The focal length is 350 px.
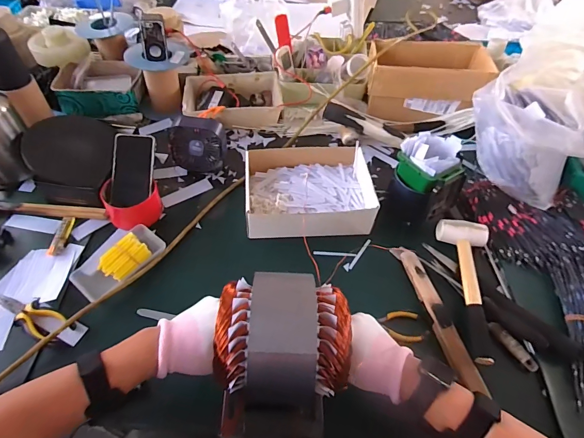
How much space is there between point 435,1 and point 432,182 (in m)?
1.21

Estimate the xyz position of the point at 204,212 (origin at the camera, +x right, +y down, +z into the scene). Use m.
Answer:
(-0.183, -0.013, 0.713)

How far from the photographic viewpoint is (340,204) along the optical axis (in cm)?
70.8

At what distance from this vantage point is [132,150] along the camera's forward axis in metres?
0.67

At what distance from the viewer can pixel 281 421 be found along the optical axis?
18.38 inches

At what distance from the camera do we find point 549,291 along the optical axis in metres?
0.65

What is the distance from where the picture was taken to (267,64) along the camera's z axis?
1.03 m

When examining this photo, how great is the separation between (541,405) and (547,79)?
640mm

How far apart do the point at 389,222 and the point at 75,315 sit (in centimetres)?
59.7

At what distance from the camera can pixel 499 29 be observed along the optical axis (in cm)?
130.4

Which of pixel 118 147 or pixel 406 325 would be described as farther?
pixel 118 147

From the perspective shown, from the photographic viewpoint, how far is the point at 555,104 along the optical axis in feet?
2.49

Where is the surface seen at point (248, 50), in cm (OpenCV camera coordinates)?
(-13.9, -52.1, 107.4)

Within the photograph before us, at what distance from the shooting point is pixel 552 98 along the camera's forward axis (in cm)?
76.0

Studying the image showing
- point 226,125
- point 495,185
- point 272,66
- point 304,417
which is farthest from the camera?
point 272,66

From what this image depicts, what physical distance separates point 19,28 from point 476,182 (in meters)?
1.34

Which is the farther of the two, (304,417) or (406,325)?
(406,325)

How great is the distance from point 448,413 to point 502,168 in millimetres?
532

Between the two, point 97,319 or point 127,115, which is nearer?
point 97,319

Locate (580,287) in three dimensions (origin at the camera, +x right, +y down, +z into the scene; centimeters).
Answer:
(48.3, 11.6, 62.3)

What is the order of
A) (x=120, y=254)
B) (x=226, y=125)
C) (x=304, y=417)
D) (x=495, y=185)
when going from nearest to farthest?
(x=304, y=417) → (x=120, y=254) → (x=495, y=185) → (x=226, y=125)

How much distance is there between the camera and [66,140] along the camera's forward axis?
2.387 feet

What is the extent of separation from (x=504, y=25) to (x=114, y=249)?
1.47 metres
